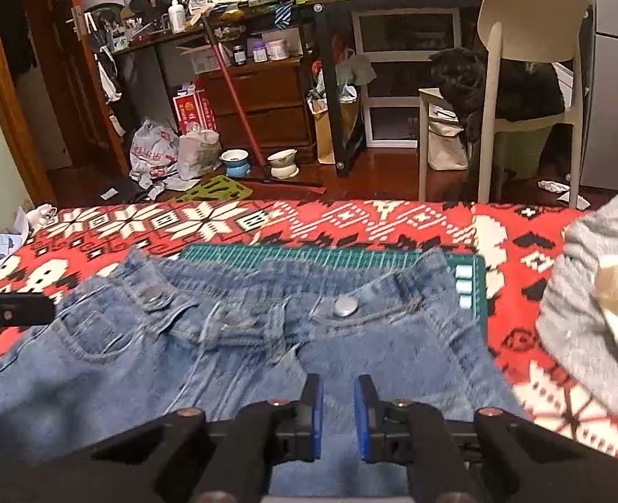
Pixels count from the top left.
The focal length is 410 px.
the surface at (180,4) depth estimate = 1.6 meters
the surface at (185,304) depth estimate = 0.3 meters
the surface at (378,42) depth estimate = 1.6 meters
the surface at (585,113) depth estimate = 1.1 meters
